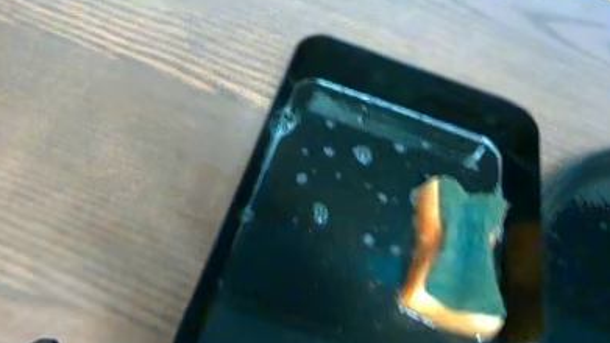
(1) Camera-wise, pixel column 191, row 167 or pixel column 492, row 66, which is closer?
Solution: pixel column 191, row 167
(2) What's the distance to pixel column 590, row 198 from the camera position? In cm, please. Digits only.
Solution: 39.5
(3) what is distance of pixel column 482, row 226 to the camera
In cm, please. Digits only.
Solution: 32.1
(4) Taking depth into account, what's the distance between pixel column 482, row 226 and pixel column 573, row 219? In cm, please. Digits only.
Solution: 10.5
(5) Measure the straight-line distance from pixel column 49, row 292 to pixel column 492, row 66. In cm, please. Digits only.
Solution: 40.2
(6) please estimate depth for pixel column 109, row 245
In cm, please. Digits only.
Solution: 28.9
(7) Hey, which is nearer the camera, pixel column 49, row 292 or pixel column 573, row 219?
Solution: pixel column 49, row 292
